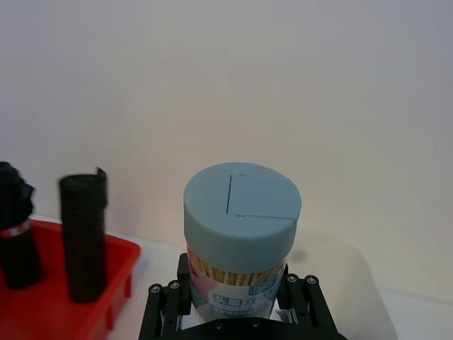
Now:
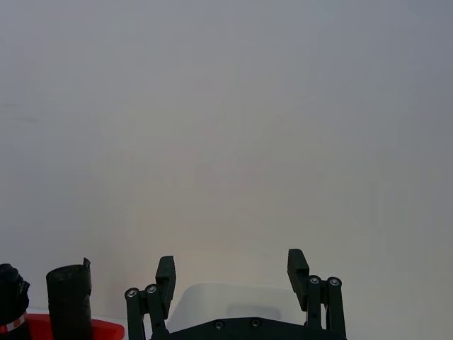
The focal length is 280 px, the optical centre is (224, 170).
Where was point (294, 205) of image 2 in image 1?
[343, 139]
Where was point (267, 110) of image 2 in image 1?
[344, 14]
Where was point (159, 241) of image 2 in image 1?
[179, 159]
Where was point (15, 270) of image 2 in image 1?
[15, 170]
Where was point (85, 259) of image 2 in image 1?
[99, 169]
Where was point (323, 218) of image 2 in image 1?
[371, 157]
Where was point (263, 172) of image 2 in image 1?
[318, 95]
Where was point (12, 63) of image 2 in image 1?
out of view
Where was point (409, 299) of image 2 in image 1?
[430, 248]
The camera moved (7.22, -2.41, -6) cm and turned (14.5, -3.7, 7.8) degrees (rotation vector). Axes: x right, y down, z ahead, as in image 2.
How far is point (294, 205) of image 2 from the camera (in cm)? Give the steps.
Same point in image 1: (343, 139)
Lens distortion: small
With the camera's turn undone = (343, 139) rotated by (-14.5, 3.7, -7.8) degrees = (364, 193)
Parallax in x = 364 - 294 = 70 px
Pixels from centre = 364 - 224 = 140 px
Depth = (focal length × move right - pixels from centre × move ahead) / parallax = (280 × 7.22 - 140 × (-6)) / 70 = (2021.6 - (-840)) / 70 = 2861.6 / 70 = 40.9 cm
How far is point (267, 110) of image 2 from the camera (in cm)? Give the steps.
Same point in image 1: (344, 14)
Lens distortion: small
With the camera's turn undone = (344, 14) rotated by (-14.5, 3.7, -7.8) degrees = (336, 80)
Parallax in x = 336 - 267 = 69 px
Pixels from centre = 336 - 224 = 112 px
Depth = (focal length × move right - pixels from centre × move ahead) / parallax = (280 × 7.22 - 112 × (-6)) / 69 = (2021.6 - (-672)) / 69 = 2693.6 / 69 = 39.0 cm
